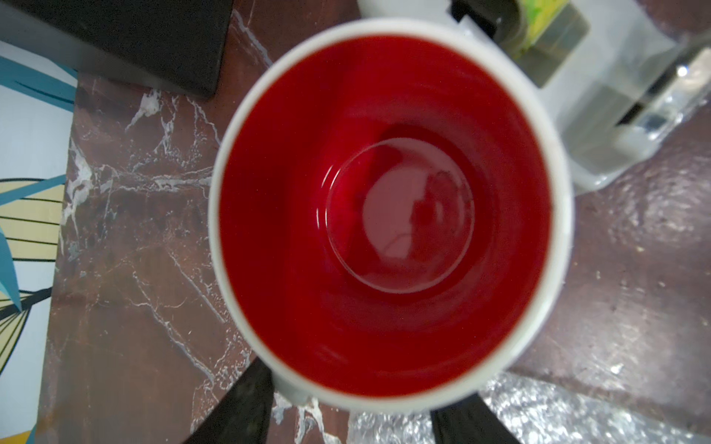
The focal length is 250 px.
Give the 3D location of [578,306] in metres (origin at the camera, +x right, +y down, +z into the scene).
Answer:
(0.102, 0.037, 0.111)

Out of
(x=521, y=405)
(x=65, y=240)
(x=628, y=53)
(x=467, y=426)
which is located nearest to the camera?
(x=467, y=426)

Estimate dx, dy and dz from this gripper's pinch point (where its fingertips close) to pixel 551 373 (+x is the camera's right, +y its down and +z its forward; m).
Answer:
(0.093, 0.016, 0.020)

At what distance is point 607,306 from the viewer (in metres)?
0.108

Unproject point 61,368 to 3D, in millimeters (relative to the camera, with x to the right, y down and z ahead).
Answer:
(-276, 135, 239)

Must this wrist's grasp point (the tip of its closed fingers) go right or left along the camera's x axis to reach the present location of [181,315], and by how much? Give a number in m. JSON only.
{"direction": "left", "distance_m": 0.127}

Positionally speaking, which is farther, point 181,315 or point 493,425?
point 181,315

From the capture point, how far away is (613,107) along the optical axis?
0.079 meters

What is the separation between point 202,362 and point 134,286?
85 millimetres

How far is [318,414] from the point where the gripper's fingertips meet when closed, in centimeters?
8.6

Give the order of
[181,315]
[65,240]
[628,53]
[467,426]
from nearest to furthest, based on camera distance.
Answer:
[467,426], [628,53], [181,315], [65,240]

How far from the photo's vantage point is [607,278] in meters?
0.108

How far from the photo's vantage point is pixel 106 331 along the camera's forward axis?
21.6cm

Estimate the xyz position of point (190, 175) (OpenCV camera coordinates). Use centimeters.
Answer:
(-11.5, -2.9, 18.2)

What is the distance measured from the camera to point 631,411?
0.106 m

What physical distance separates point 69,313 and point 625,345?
403 mm

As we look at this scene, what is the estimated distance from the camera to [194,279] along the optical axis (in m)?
0.182

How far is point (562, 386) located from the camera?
11.3cm

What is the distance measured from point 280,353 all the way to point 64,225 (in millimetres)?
304

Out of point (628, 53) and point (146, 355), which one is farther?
point (146, 355)

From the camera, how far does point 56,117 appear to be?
23.2cm

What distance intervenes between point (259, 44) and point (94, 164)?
183 mm

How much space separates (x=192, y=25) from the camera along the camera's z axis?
0.144 meters

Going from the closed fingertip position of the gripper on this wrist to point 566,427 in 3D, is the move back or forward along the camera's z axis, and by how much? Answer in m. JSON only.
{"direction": "forward", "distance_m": 0.018}

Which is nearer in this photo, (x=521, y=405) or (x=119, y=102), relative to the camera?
(x=521, y=405)

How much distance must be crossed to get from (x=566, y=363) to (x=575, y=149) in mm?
90

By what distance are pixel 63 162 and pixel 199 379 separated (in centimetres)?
23.8
